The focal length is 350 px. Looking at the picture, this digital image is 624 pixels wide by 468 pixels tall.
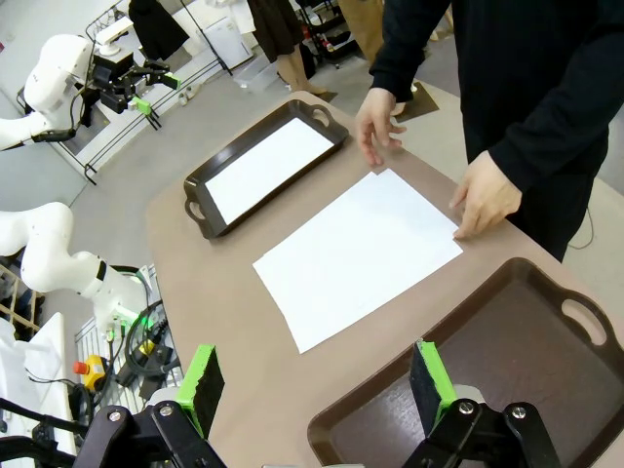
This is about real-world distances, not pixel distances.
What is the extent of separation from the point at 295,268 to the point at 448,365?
1.024ft

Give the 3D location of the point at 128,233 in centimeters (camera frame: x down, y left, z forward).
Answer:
(-10.9, 162.6, 280.5)

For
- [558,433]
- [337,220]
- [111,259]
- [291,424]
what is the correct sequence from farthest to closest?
[111,259] > [337,220] > [291,424] > [558,433]

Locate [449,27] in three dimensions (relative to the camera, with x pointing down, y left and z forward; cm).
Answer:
(-195.8, -122.5, 257.3)

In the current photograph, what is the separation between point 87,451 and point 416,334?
45.7 centimetres

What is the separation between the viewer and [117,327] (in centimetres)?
87.7

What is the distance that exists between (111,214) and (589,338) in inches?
147.93

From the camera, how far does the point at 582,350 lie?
35.0 centimetres

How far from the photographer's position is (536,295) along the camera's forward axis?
41.9cm

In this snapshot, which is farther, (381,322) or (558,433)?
(381,322)

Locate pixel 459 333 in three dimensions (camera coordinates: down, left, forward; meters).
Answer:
(0.120, -0.199, 0.441)

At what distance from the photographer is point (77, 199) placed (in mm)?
3995

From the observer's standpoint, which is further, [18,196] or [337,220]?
[18,196]

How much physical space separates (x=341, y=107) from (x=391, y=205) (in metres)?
2.00

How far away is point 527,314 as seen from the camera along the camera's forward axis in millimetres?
411

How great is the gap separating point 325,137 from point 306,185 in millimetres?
146

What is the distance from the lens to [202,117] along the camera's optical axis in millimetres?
3472

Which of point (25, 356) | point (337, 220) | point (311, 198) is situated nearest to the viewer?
point (337, 220)

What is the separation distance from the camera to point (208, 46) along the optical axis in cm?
380.5

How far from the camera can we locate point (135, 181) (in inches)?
130.95

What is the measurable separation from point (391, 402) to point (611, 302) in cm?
124.5

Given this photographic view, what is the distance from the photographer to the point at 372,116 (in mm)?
598

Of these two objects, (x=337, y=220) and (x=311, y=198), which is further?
(x=311, y=198)
